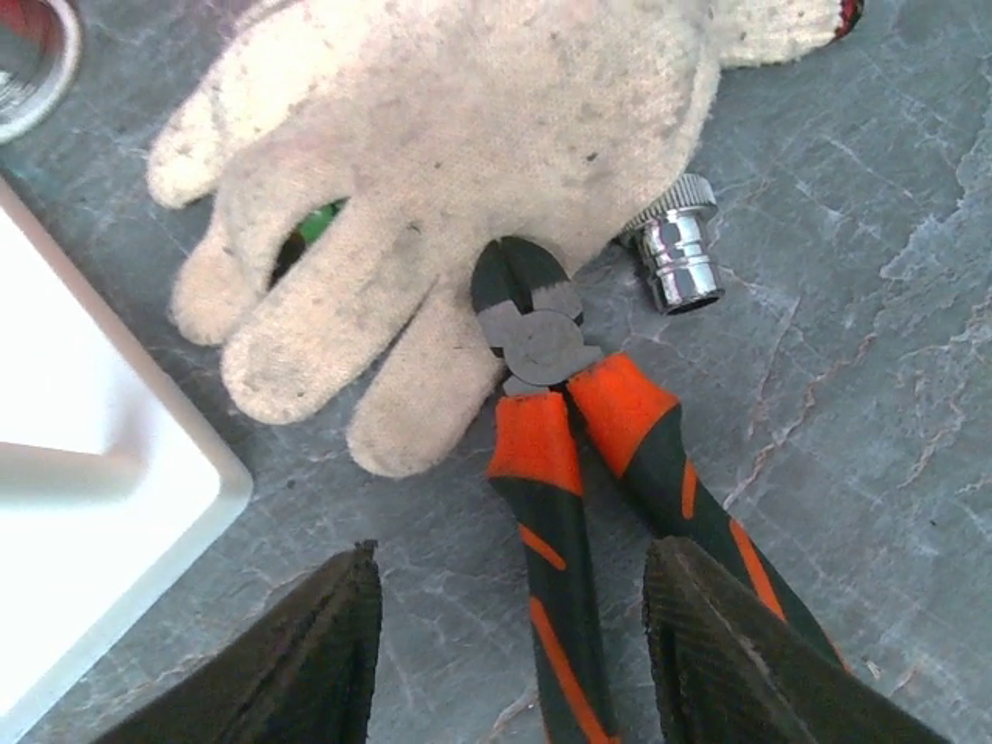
So if I just push forward from here, do I pass within 21 millimetres of the orange-handled cutters at [538, 440]?
Answer: Yep.
From fingertips to the small metal fitting at [679, 261], what's the distance?
Answer: About 78 millimetres.
If the hand keeps moving straight where it points, how far until the fingertips are level with the orange-handled cutters at [538, 440]?
Answer: About 35 millimetres.
